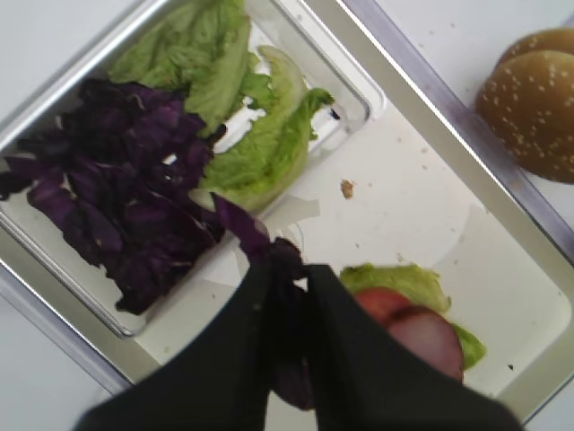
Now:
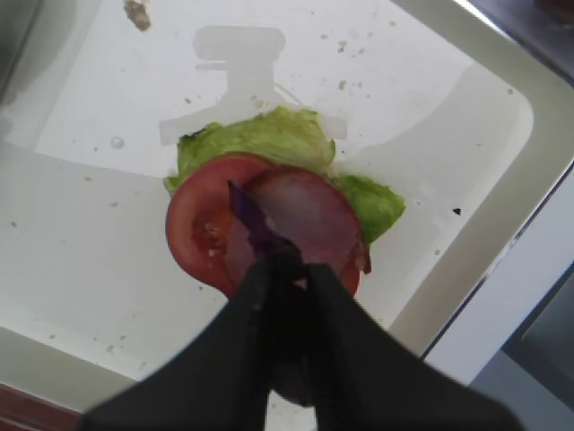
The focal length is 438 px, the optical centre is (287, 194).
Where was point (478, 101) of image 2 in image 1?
[537, 294]
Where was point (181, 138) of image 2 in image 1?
[346, 268]
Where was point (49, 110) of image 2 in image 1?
[272, 229]
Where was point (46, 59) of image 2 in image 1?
[283, 199]
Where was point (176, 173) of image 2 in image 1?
hidden
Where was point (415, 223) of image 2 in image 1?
[481, 368]
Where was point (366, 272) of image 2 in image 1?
hidden
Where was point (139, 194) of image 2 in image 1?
hidden
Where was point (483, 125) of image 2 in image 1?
[538, 310]
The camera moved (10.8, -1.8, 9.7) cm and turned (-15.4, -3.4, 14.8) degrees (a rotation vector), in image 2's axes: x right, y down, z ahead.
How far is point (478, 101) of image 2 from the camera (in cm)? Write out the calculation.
In image 1: (537, 294)
Lens distortion: small
Corrected for the turn = (537, 294) rotated by (15.4, 3.4, -14.8) degrees = (574, 105)
Parallax in x = 574 - 478 = 96 px
Pixels from centre = 574 - 287 = 287 px
Depth = (focal length * move right - pixels from centre * move ahead) / parallax = (438 * 10.8 - 287 * 9.7) / 96 = (4730.4 - 2783.9) / 96 = 1946.5 / 96 = 20.3 cm
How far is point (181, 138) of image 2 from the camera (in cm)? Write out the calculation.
In image 1: (346, 268)
Lens distortion: small
Corrected for the turn = (346, 268) rotated by (15.4, 3.4, -14.8) degrees = (374, 130)
Parallax in x = 374 - 181 = 193 px
Pixels from centre = 374 - 287 = 87 px
Depth = (focal length * move right - pixels from centre * move ahead) / parallax = (438 * 10.8 - 87 * 9.7) / 193 = (4730.4 - 843.9) / 193 = 3886.5 / 193 = 20.1 cm
